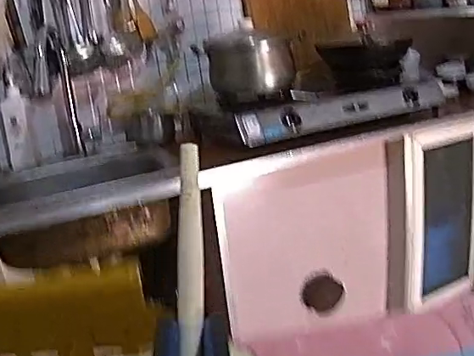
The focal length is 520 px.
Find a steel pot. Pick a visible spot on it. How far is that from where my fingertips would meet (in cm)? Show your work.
Where the fingertips would meet: pixel (191, 337), depth ≈ 12.9 cm
Steel pot: pixel (248, 64), depth ≈ 135.1 cm
Forward = object depth − fingertip depth = 135.1 − 12.9 = 122.2 cm
Right of the fingertips ≈ 16.0 cm
Down from the fingertips ≈ -37.3 cm
Straight-line distance = √(forward² + right² + down²) = √(122.2² + 16.0² + (-37.3)²) = 128.8 cm
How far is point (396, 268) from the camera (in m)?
1.494
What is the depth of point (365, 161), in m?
1.385
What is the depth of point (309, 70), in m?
1.645
